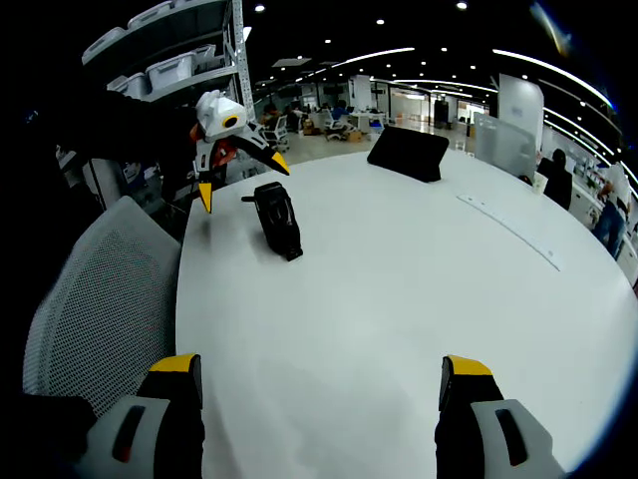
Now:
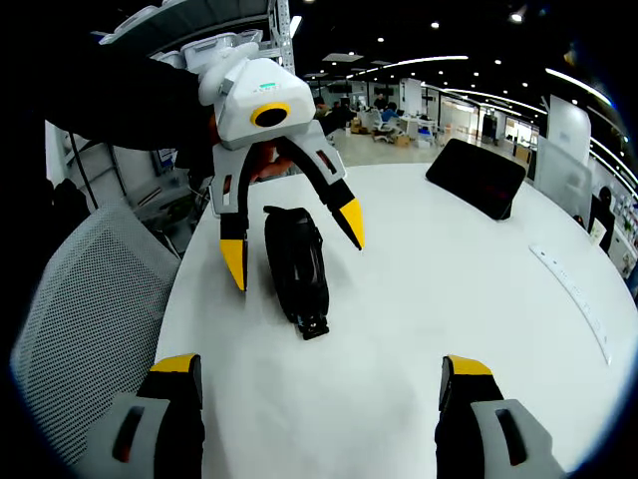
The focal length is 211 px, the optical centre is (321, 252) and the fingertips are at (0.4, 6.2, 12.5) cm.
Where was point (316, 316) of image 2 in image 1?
[294, 245]
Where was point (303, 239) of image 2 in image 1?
[278, 197]
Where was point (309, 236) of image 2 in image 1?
[282, 195]
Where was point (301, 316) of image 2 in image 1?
[286, 247]
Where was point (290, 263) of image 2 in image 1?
[274, 208]
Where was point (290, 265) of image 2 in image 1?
[274, 209]
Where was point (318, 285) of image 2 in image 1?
[292, 225]
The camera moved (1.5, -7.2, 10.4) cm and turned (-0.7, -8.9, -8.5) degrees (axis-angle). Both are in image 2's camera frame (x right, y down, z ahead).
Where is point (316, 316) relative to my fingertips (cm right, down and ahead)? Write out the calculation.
Same point in image 1: (294, 245)
Lens distortion: small
Without the rotation = (294, 245) rotated by (0.7, 8.9, 8.5) degrees = (328, 241)
Shift in y = 241 − 316 = -75 px
Pixels from centre = 241 − 252 = -11 px
Depth = (focal length × move down − pixels from centre × move ahead) ÷ shift = (211 × (-7.2) − (-11) × 10.4) ÷ (-75) = (-1519.2 − (-114.4)) ÷ (-75) = -1404.8 ÷ (-75) = 18.7 cm
Right of the camera = (x − centre x) × depth ÷ focal length = (316 − 321) × 18.7 ÷ 211 = -0.4 cm
Down from the camera = (y − centre y) × depth ÷ focal length = (316 − 252) × 18.7 ÷ 211 = 5.7 cm
Offset = (right, down, depth) − fingertips = (-0.4, 5.7, 18.7) − (0.4, 6.2, 12.5) = (-0.8, -0.5, 6.2) cm
Between the fingers? no
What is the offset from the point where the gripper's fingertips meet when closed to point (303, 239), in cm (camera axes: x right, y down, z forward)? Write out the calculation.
Same point in image 1: (278, 197)
Lens distortion: too large to triangulate
Depth ≈ 18.1 cm
Right of the camera = (x − centre x) × depth ÷ focal length = (303 − 321) × 18.1 ÷ 211 = -1.5 cm
Down from the camera = (y − centre y) × depth ÷ focal length = (239 − 252) × 18.1 ÷ 211 = -1.1 cm
Offset = (right, down, depth) − fingertips = (-1.5, -1.1, 18.1) − (0.4, 6.2, 12.5) = (-1.9, -7.3, 5.6) cm
Between the fingers? no
